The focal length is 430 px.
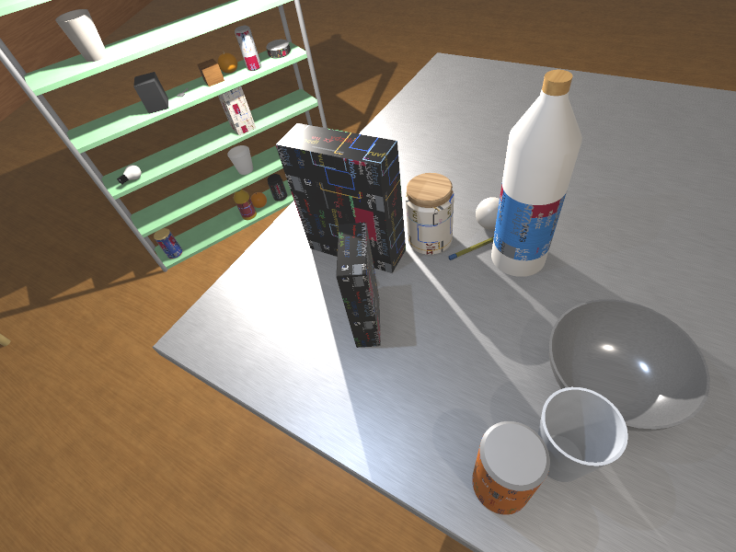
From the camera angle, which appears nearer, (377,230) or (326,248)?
(377,230)

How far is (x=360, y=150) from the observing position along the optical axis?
0.59 m

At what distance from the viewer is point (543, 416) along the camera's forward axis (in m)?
0.44

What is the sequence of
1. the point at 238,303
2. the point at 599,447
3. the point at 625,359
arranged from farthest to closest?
1. the point at 238,303
2. the point at 625,359
3. the point at 599,447

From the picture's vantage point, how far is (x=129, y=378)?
1465mm

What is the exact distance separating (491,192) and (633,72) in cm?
210.0

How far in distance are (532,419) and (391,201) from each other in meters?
0.36

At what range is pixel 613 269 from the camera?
0.69 metres

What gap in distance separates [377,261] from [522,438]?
38.2 cm

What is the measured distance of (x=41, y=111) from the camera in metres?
1.22

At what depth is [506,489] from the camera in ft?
1.33

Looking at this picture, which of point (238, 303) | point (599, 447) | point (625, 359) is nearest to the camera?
point (599, 447)

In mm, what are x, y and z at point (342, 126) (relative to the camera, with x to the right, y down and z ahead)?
(-137, -810, 2307)

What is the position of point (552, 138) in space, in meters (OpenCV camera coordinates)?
(0.221, -0.165, 0.511)

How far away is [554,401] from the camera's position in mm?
466

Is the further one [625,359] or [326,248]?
[326,248]

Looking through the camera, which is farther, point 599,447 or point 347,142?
point 347,142

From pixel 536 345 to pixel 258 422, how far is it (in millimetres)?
968

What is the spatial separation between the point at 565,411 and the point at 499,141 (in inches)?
25.06

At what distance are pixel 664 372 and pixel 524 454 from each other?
0.27 m

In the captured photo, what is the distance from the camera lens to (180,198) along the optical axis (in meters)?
1.74

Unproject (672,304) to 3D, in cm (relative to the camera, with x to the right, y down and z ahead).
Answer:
(45.1, 4.3, 63.2)

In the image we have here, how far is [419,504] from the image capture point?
1.662 feet
